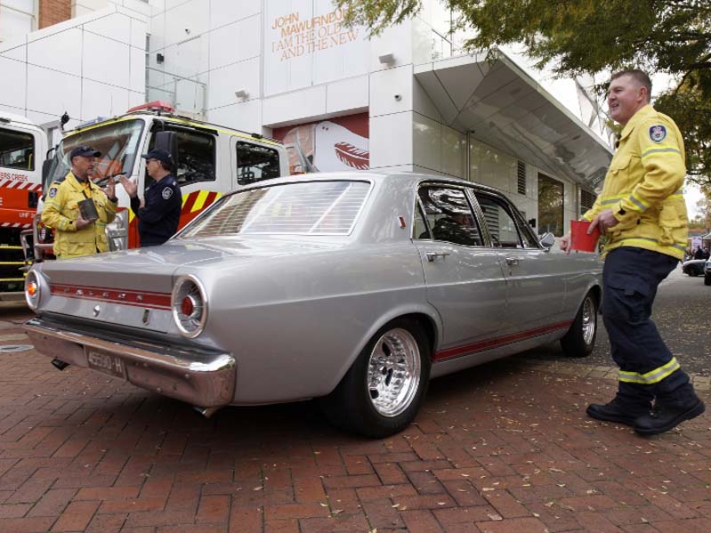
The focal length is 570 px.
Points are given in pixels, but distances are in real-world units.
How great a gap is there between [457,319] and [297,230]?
114 centimetres

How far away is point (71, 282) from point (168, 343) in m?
0.94

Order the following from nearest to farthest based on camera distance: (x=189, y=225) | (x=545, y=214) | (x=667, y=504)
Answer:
1. (x=667, y=504)
2. (x=189, y=225)
3. (x=545, y=214)

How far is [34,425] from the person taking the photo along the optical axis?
3.36m

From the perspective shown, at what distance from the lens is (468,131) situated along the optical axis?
15.1 metres

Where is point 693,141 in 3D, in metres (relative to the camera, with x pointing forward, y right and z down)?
(13.10, 7.73, -2.87)

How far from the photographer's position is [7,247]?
7.69m

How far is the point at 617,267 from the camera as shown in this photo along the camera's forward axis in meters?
3.39

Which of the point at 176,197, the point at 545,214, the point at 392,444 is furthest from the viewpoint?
the point at 545,214

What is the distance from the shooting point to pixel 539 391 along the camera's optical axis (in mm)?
4258

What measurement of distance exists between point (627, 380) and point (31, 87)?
14.4 metres

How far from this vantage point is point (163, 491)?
2532 millimetres

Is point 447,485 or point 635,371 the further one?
point 635,371

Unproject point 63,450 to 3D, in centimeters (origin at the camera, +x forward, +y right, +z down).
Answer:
(299, -154, 97)

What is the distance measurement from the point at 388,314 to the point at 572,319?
112 inches

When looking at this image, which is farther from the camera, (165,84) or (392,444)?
(165,84)

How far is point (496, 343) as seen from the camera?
406 centimetres

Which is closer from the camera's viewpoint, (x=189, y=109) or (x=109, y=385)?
(x=109, y=385)

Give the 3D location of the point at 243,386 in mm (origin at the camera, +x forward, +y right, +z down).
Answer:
(2459, -484, 519)

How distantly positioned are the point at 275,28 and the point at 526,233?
1258cm

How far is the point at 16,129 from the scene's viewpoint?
773cm

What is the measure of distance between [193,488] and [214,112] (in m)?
15.4

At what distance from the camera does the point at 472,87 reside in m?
12.6
